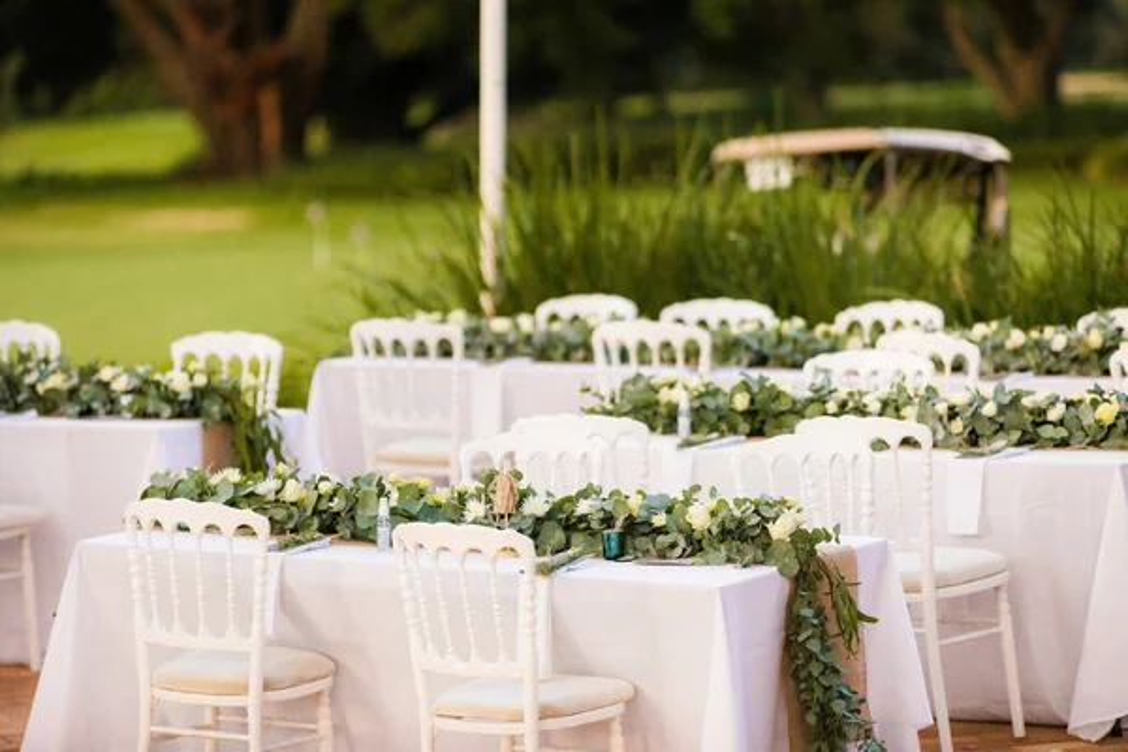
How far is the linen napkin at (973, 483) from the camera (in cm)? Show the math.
Edge pixels: (1010, 447), (954, 536)
Actual size ≈ 29.1 cm
Size in pixels = sqrt((1010 - 954)^2 + (536 - 447)^2) = 105 px
Focal length ≈ 3940 px
Distance = focal length * actual size / size in pixels = 3940 * 29.1 / 105 = 1091.9 cm
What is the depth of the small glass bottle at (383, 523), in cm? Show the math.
Edge pixels: (384, 496), (384, 550)
Actual size ≈ 12.8 cm
Size in pixels = 550 - 496 = 54 px
Distance = focal length * actual size / size in pixels = 3940 * 12.8 / 54 = 933.9 cm
